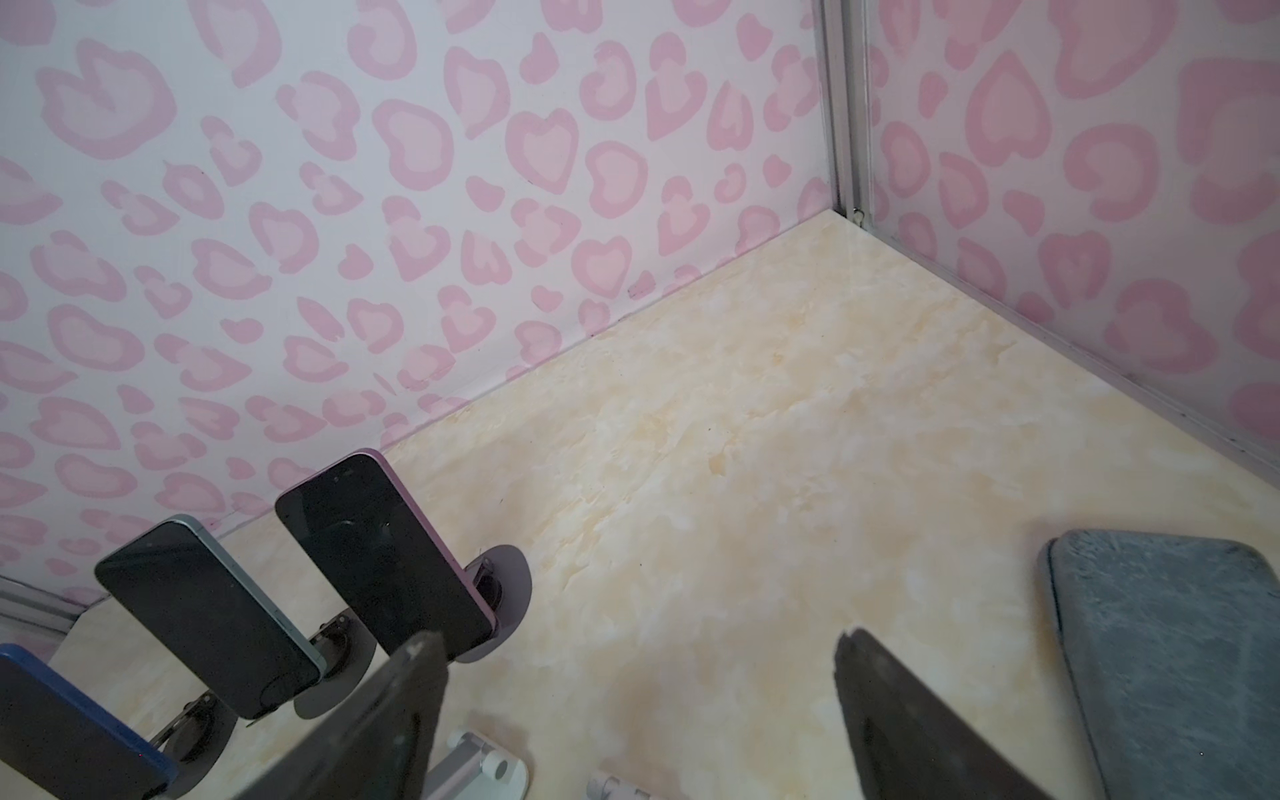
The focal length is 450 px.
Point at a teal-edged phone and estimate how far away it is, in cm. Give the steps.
Position in the image: (207, 624)
Edges: (136, 538), (289, 699)
Span in the image = √((289 - 136)² + (699 - 538)²) = 222 px
Actual span ≈ 14.5 cm
Distance = focal length · actual span / span in the image = 450 · 14.5 / 222 = 29.4 cm
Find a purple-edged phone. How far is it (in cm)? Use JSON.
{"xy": [387, 561], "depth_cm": 28.3}
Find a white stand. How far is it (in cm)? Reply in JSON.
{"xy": [485, 769], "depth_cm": 25.9}
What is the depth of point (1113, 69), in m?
0.264
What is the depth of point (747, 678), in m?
0.257
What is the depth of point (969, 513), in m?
0.264
